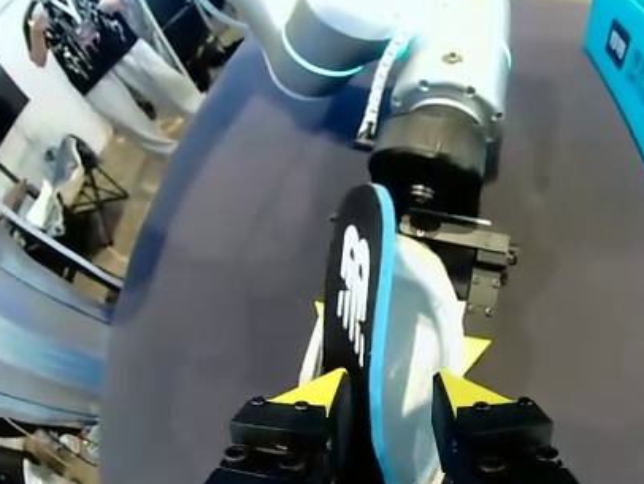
The distance from the camera to the surface at (183, 161) is 46.9 cm.
Between the surface at (297, 370) and the surface at (438, 48), the object deeper in the scene is the surface at (297, 370).
Between the surface at (546, 376) and the surface at (378, 35), the one that comes first in depth is the surface at (546, 376).
The surface at (297, 370) and the surface at (378, 35) sit about 28.7 cm from each other.
In camera coordinates, the surface at (310, 2) has a depth of 22.7 cm.
